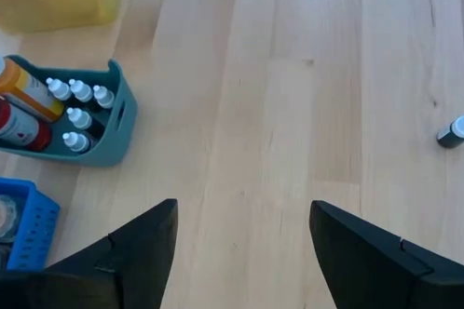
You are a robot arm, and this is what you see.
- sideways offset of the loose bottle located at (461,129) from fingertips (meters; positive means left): -0.19
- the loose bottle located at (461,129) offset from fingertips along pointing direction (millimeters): 138
